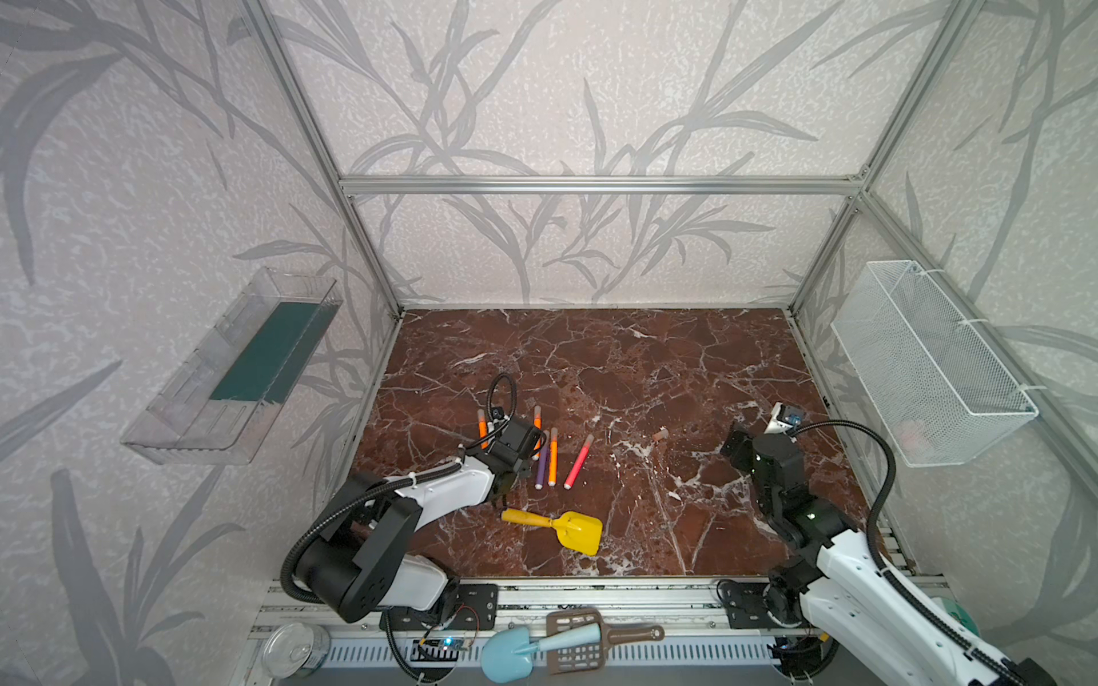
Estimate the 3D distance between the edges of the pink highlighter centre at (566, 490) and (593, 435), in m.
0.134
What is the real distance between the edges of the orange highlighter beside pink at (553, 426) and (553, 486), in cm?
13.5
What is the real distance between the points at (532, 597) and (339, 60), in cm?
105.9
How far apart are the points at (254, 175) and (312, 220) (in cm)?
16.3
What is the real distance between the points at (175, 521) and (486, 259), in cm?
80.5
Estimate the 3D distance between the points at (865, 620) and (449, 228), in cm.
110.3
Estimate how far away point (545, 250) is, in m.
1.138
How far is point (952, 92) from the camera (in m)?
0.766
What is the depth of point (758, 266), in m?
1.182
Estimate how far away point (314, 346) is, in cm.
72.7
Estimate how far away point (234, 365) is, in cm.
68.6
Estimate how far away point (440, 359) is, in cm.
112.3
